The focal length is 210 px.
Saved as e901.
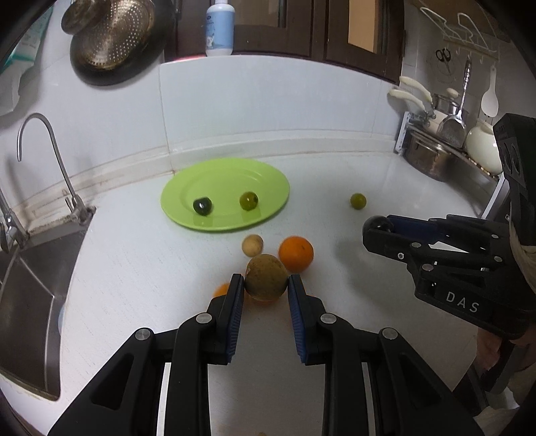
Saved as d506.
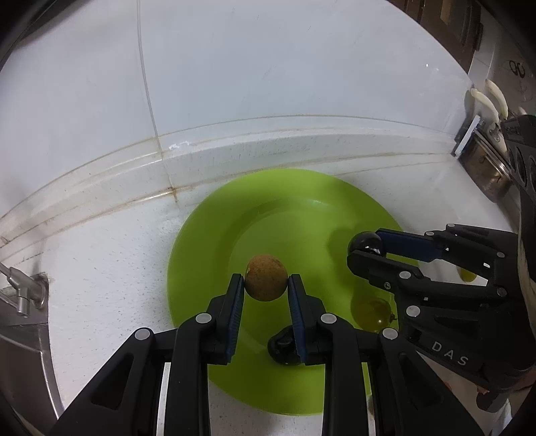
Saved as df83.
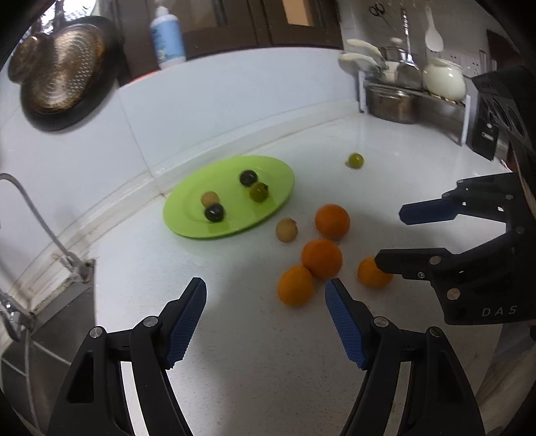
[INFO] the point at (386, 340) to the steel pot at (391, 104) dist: 71.0 cm
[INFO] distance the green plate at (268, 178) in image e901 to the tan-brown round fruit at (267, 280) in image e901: 28.3 cm
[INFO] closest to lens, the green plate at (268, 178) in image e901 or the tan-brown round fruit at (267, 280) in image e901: The tan-brown round fruit
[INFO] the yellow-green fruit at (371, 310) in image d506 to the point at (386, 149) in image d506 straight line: 28.1 cm
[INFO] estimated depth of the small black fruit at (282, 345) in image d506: 11.0 cm
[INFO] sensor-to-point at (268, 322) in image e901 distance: 18.9 cm
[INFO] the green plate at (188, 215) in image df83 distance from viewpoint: 30.1 cm
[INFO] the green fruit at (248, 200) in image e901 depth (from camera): 29.8 cm
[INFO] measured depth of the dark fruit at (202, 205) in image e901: 28.7 cm
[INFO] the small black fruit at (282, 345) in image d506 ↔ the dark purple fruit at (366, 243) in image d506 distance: 8.8 cm
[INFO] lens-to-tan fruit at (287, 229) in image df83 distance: 22.7 cm
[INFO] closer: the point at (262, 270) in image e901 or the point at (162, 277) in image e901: The point at (262, 270) in image e901
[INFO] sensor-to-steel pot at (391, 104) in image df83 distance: 48.2 cm
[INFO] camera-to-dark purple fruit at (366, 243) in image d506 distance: 13.2 cm
